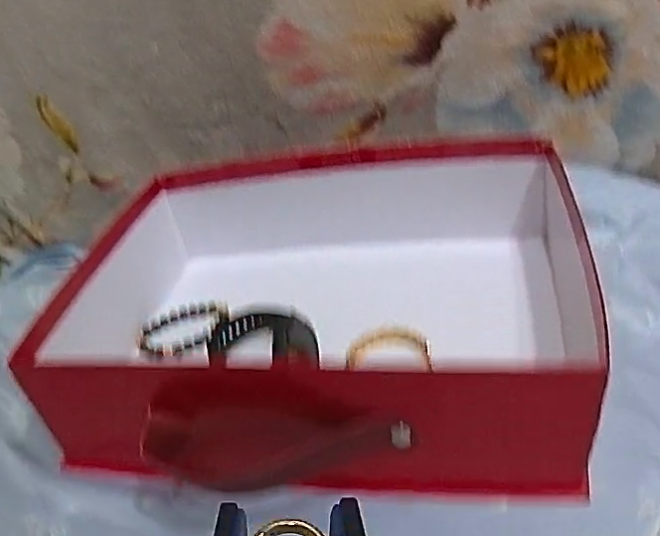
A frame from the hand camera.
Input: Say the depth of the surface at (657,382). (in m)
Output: 0.354 m.
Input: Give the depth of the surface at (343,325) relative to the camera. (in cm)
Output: 43.6 cm.
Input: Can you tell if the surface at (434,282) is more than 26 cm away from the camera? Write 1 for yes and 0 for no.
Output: 1
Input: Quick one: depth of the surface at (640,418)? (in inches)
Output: 13.0 in.
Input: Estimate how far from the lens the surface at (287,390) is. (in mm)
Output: 286 mm.
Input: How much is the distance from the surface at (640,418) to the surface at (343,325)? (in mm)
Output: 212 mm.
